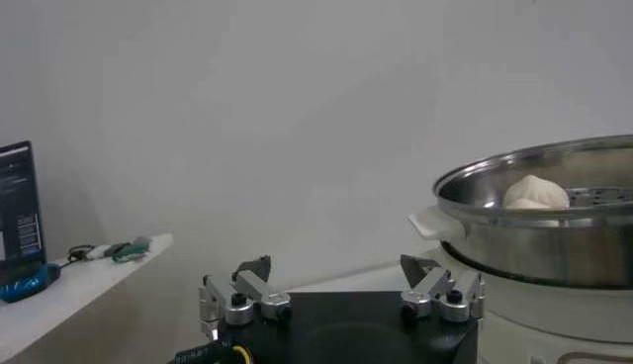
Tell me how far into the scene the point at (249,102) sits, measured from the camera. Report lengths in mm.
674
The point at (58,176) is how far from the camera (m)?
0.719
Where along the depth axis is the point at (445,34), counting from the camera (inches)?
24.9
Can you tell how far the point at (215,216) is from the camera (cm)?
72.5
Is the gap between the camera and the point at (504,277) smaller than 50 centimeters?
Yes.
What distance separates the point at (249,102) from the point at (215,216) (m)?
0.261
